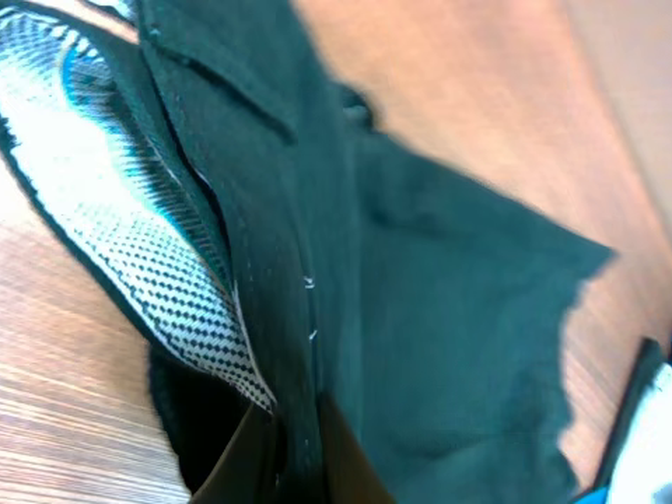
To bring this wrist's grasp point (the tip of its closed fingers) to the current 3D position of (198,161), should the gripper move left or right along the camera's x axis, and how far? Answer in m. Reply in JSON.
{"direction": "left", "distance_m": 0.054}

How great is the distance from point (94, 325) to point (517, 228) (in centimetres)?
33.6

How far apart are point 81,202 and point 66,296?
44 millimetres

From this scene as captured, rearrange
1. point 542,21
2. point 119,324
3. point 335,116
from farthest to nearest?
point 542,21, point 335,116, point 119,324

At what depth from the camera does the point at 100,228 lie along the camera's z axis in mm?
191

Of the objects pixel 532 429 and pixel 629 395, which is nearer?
pixel 532 429

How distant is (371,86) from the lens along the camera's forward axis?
29.3 cm

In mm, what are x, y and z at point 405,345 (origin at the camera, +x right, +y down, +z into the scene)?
(50, 68, 336)

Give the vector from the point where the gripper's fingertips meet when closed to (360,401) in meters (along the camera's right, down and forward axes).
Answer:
(0.025, 0.067, 0.216)

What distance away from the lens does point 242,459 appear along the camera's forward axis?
64mm

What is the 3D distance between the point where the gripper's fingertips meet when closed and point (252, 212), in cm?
14.3

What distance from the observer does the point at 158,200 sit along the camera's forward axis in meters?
0.20

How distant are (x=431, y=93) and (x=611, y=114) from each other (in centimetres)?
27.4

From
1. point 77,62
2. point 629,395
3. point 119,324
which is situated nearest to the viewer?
point 77,62

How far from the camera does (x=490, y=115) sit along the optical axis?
1.218 feet

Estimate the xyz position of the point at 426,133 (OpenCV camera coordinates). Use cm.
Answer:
(6.3, -8.4, 32.8)

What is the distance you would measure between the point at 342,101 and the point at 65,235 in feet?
0.56

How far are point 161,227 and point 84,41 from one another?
0.08 m

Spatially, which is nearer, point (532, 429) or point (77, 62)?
point (77, 62)

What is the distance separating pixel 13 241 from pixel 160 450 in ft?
0.42

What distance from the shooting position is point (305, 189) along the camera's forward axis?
10.45 inches

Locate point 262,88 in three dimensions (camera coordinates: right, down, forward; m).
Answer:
(-0.040, -0.087, 0.240)

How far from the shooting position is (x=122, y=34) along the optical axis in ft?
0.64

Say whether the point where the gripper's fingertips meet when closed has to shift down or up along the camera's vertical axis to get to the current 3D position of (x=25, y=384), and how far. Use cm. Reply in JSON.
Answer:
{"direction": "down", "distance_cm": 2.5}

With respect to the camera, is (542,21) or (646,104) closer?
(542,21)

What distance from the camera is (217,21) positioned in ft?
0.74

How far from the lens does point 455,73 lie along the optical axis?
34.0 centimetres
